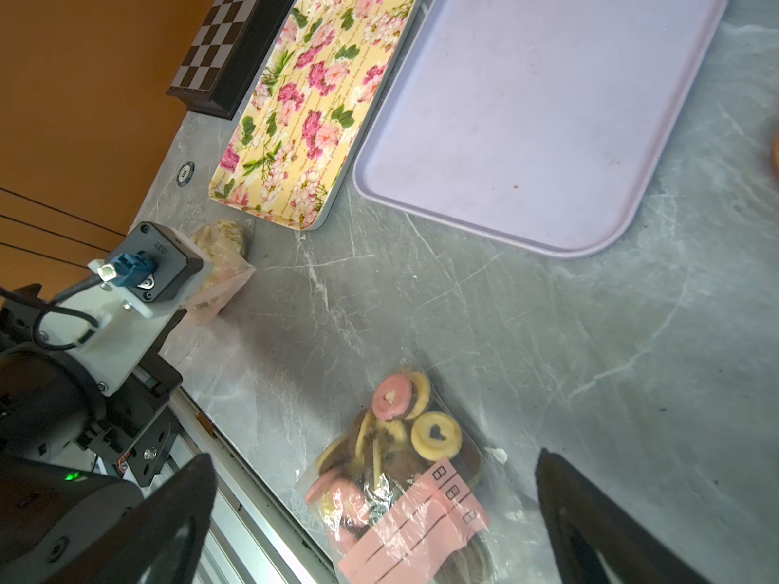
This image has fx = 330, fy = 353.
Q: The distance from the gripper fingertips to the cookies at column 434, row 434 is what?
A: The cookies at column 434, row 434 is 11.6 centimetres away.
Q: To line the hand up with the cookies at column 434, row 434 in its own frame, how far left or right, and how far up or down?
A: It's 3.4 centimetres to the right and 7.8 centimetres down.
